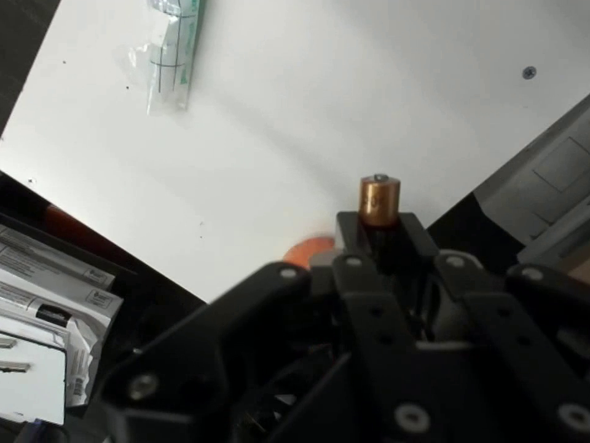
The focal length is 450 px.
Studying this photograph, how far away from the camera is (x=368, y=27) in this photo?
0.936 ft

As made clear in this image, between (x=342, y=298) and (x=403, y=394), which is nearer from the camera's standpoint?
(x=403, y=394)

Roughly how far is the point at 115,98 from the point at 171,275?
157 mm

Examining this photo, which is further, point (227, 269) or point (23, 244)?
point (23, 244)

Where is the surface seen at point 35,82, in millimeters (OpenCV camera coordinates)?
(-190, -102, 331)

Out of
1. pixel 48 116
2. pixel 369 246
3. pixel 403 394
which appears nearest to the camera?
pixel 403 394

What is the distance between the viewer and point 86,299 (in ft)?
2.371

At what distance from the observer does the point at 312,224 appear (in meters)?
0.360

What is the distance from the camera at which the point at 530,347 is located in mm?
85

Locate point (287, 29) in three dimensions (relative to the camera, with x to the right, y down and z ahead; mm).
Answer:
(-5, -124, 292)

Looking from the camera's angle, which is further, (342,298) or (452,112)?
(452,112)

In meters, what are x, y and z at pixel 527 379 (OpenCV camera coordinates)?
(0.039, 0.026, 0.075)

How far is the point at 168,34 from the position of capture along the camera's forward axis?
0.993 ft

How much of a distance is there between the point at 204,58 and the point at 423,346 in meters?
0.268

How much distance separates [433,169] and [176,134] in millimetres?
190

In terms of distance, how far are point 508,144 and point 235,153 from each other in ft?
0.630

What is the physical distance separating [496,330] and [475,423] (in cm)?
2.2

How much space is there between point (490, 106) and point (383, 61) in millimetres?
76

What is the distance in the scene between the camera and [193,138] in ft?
1.104

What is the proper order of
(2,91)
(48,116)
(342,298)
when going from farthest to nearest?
1. (2,91)
2. (48,116)
3. (342,298)

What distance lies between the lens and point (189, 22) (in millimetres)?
296

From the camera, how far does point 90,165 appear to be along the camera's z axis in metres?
0.358

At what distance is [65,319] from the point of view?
68.7 centimetres
